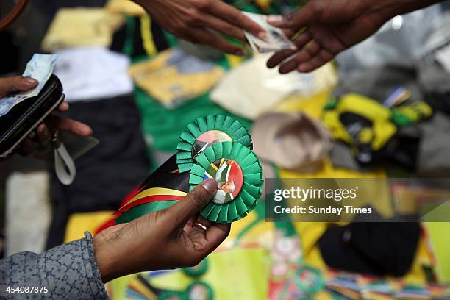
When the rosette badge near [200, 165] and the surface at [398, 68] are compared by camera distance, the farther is the surface at [398, 68].
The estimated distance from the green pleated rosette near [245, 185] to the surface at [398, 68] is 67.0 centimetres.
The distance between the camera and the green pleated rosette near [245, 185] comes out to 67.4 centimetres.
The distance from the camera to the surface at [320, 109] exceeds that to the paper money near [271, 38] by 39.0 centimetres.
